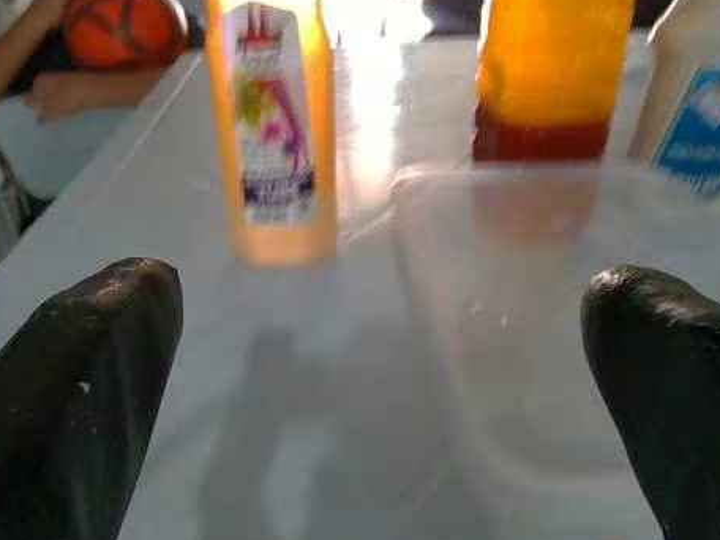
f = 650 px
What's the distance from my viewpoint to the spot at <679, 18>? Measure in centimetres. Maybe 30.1 cm.
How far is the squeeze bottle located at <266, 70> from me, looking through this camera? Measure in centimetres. Roughly 25.5 cm.
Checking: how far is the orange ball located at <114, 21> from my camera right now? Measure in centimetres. It's 91.6 cm away.
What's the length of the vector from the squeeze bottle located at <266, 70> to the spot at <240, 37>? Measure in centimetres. I'd say 1.6 cm.
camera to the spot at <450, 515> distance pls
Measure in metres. 0.179 m, roughly.
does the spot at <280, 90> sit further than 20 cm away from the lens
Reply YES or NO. YES
